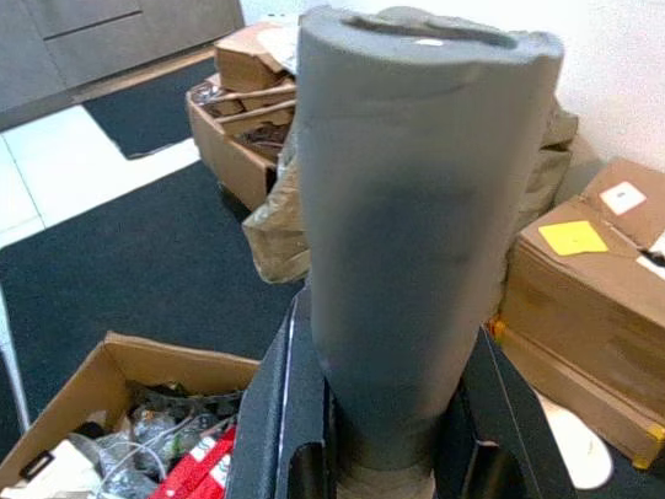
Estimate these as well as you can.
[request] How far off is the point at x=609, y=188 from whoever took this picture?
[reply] About 867 mm.
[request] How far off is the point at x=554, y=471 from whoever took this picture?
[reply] About 66 mm.
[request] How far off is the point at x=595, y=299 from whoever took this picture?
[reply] About 733 mm.
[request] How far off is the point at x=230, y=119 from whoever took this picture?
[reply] About 1200 mm.
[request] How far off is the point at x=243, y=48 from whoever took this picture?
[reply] About 1149 mm.
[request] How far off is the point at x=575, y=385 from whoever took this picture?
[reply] About 840 mm.
